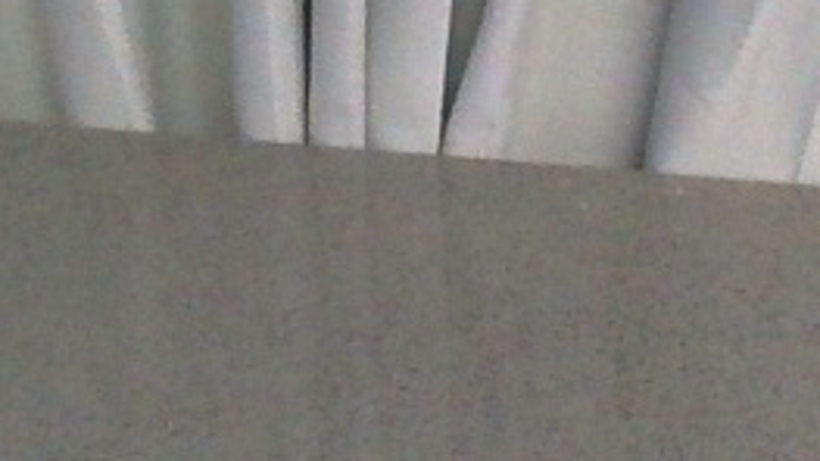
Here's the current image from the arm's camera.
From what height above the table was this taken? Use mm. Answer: It's 296 millimeters up.
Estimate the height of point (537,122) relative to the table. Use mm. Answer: Its height is 19 millimeters.
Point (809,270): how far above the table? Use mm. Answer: Its height is 0 millimeters.
